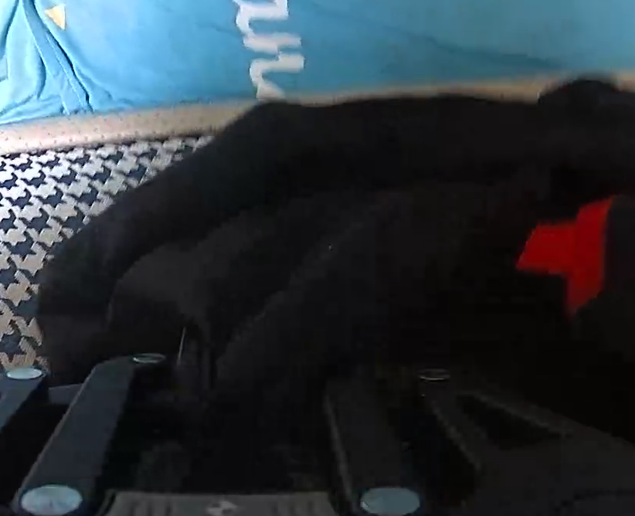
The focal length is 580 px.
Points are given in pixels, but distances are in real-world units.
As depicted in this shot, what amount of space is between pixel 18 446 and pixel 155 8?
1.147 ft

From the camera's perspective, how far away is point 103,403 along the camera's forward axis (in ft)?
0.254

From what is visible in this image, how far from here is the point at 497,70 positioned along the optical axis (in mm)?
355

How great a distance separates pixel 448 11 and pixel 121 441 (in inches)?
13.55

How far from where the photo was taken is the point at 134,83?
373mm

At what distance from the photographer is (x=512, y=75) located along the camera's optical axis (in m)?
0.355

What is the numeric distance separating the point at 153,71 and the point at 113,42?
36 millimetres

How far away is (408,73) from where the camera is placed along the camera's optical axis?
14.23 inches

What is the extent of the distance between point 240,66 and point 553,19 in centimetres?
21.5

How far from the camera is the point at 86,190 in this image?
0.324 m

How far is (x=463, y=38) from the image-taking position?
34.8 centimetres

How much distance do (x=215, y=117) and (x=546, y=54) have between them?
0.227 metres

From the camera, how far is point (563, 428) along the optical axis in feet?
0.245

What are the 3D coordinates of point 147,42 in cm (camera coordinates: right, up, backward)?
(-11.4, 14.7, -36.1)

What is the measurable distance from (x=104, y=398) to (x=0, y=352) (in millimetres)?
199

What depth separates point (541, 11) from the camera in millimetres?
336

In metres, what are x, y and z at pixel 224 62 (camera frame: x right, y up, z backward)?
(-0.060, 0.130, -0.366)

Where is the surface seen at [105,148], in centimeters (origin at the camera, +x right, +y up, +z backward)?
(-14.2, 7.3, -36.5)
